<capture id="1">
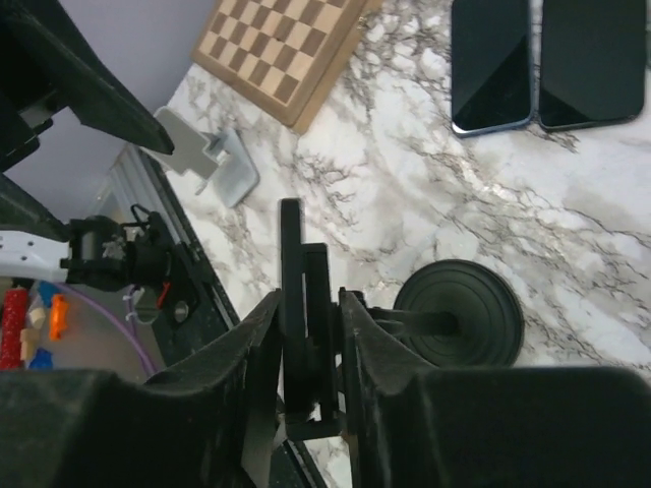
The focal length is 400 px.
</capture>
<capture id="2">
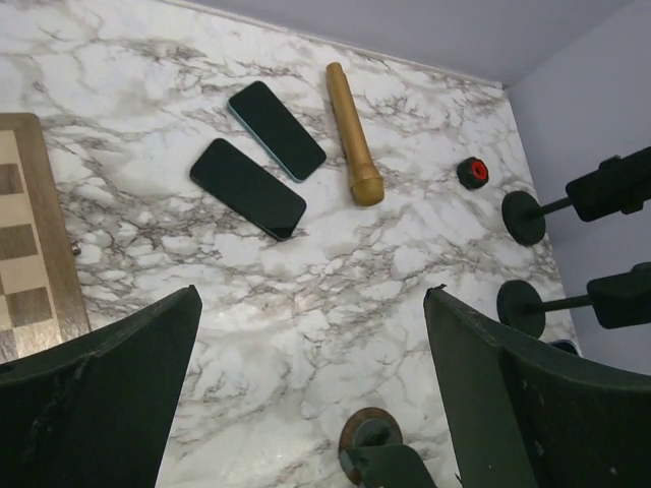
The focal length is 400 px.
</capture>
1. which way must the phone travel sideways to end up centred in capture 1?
left
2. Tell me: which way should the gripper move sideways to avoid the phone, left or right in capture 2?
right
